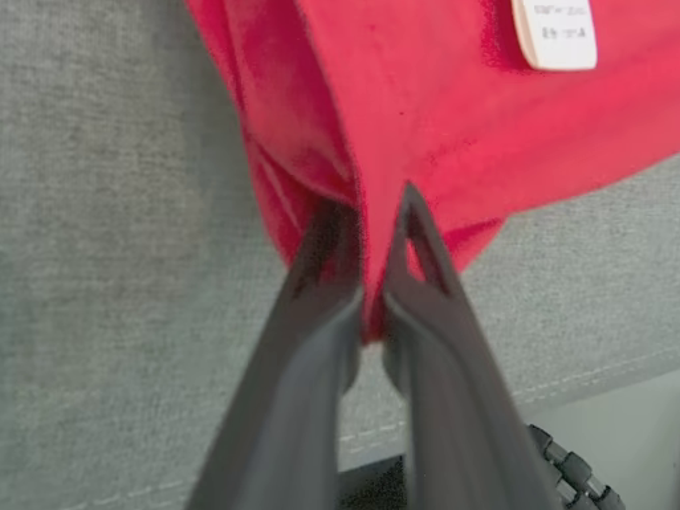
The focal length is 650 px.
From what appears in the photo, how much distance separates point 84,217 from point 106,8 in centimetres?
3.6

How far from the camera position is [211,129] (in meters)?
0.120

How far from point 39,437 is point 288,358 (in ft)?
0.216

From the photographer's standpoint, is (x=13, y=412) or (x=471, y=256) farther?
(x=471, y=256)

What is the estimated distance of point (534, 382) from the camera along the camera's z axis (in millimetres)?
206

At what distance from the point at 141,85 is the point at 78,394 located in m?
0.056

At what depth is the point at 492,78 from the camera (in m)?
0.153

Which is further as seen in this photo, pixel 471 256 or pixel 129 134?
pixel 471 256

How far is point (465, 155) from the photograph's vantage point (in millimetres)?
153

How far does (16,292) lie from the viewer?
0.355 feet

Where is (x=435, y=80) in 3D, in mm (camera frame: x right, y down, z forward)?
(21, -38, 137)

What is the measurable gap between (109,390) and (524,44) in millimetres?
120

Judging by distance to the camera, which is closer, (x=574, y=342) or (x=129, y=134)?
(x=129, y=134)

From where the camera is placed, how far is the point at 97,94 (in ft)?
0.352

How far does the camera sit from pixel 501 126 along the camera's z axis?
16.0 cm

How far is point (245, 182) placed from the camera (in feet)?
0.416

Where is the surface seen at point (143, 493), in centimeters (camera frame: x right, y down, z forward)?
(-3.7, 4.5, 13.1)

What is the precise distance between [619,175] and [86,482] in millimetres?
161

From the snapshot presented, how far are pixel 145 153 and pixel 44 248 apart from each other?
0.075 ft

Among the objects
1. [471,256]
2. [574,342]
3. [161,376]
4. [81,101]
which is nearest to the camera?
[81,101]

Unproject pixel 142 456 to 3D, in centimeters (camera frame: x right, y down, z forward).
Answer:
(-3.7, 3.8, 12.9)

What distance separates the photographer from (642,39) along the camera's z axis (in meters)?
0.192

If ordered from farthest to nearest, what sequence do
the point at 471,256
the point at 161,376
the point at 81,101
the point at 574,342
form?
the point at 574,342 > the point at 471,256 > the point at 161,376 > the point at 81,101
